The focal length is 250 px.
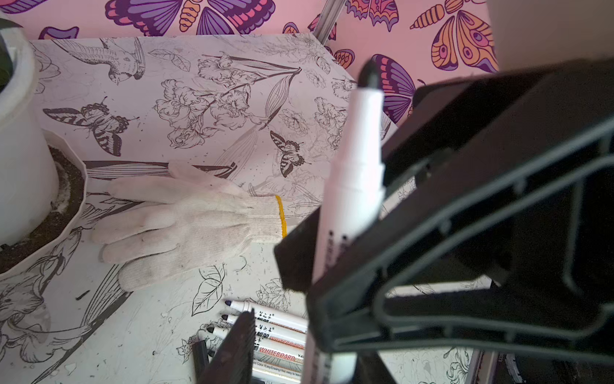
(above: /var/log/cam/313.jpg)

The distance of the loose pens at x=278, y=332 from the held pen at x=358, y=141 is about 273 mm.
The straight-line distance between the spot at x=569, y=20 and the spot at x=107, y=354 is 333 mm.
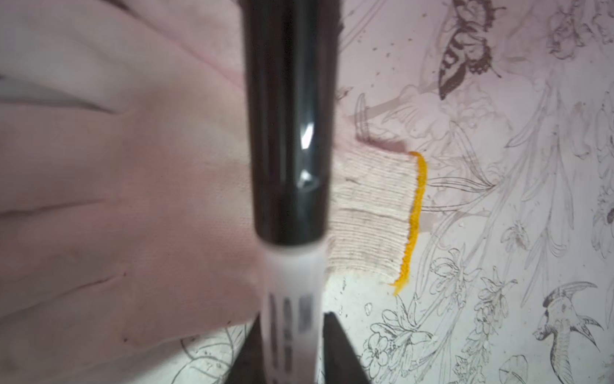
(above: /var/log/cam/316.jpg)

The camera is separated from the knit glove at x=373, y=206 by 126 mm.
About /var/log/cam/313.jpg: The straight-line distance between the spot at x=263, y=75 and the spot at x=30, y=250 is 431 mm.
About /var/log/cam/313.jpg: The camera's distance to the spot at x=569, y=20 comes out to 68 mm.
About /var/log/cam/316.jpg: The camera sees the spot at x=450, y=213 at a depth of 165 mm.
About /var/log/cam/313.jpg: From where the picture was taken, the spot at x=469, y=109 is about 79 mm away.
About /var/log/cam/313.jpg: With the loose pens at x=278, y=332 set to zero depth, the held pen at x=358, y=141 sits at -221 mm.
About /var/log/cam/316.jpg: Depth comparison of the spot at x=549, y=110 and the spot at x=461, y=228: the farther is the spot at x=549, y=110.
